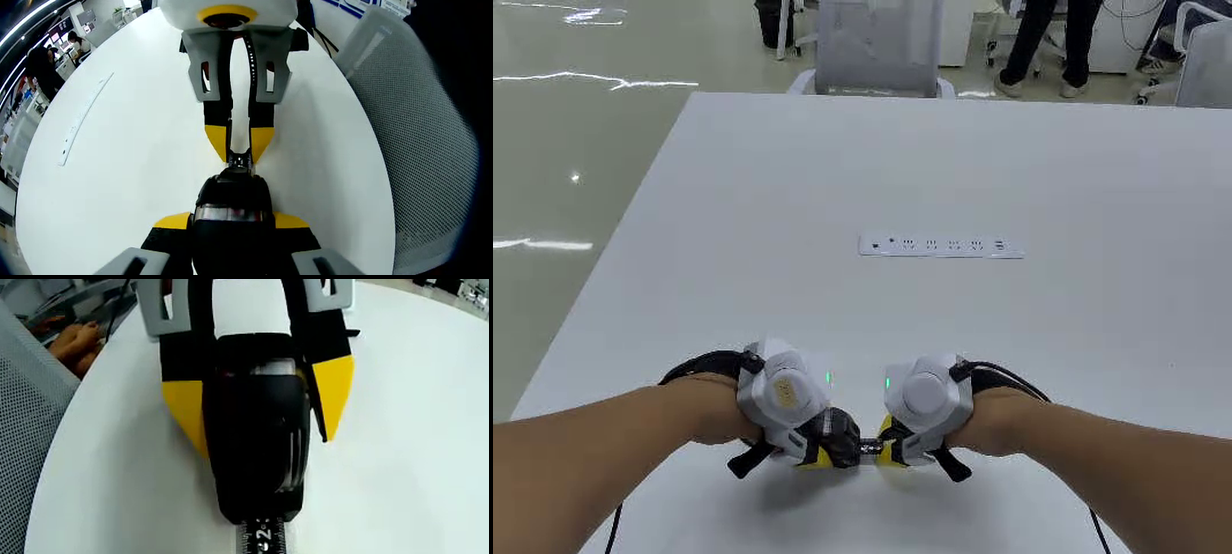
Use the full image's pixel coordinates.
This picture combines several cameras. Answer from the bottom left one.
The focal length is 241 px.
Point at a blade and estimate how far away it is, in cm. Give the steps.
Location: (263, 544)
Endpoints: (246, 549), (286, 545)
Apparent size = √((286 - 246)² + (549 - 545)²) = 40 px
Real size ≈ 2.1 cm
Distance from the camera = focal length · real size / apparent size = 241 · 2.1 / 40 = 12.7 cm
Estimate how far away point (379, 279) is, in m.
2.56
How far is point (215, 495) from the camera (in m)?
0.15
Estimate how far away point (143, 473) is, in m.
0.15
